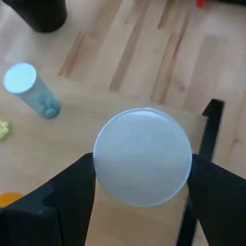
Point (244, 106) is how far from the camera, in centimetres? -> 36.2 centimetres
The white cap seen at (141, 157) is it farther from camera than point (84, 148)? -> no
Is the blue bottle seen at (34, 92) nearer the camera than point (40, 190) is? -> no
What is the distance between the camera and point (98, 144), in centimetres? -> 10.2 centimetres
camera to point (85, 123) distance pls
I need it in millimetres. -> 217 millimetres
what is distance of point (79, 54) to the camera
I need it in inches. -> 16.5 inches
